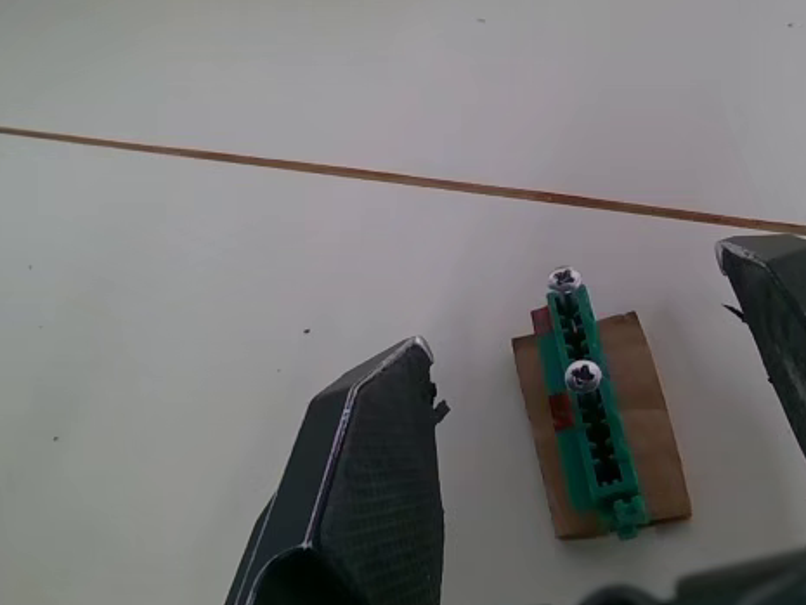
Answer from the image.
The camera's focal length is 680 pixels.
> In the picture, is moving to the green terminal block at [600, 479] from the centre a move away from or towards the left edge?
away from
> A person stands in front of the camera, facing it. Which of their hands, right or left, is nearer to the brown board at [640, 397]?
left
